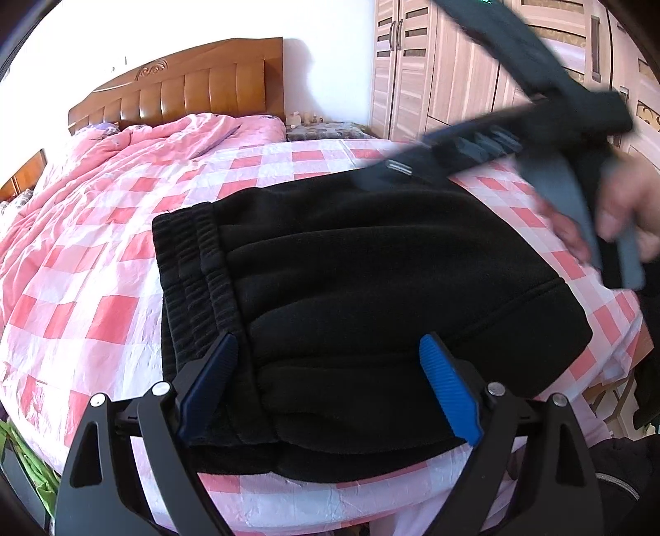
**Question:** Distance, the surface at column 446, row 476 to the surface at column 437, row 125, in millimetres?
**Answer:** 1150

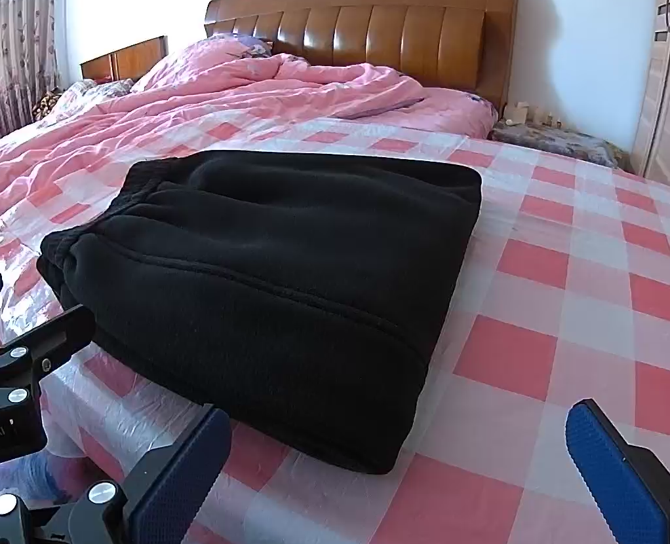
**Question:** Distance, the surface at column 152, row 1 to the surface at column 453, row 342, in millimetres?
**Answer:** 3294

